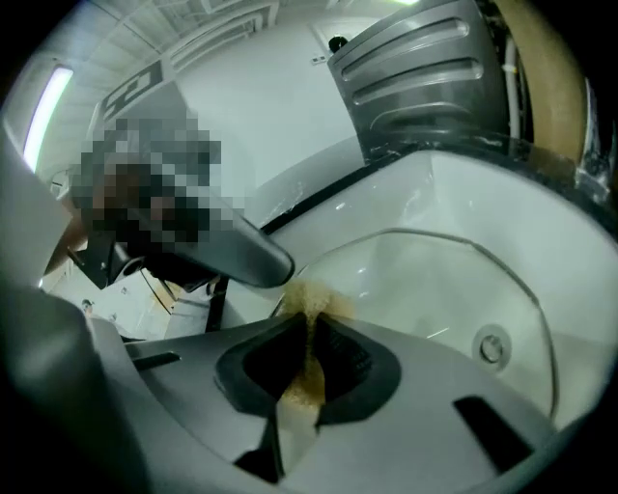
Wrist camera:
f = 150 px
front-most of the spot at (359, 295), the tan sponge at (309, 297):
The tan sponge at (309, 297)
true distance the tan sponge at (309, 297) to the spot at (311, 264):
69 millimeters
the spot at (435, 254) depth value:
162 millimeters
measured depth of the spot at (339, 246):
180 millimeters
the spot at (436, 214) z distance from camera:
175 millimeters
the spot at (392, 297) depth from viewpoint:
155 millimeters
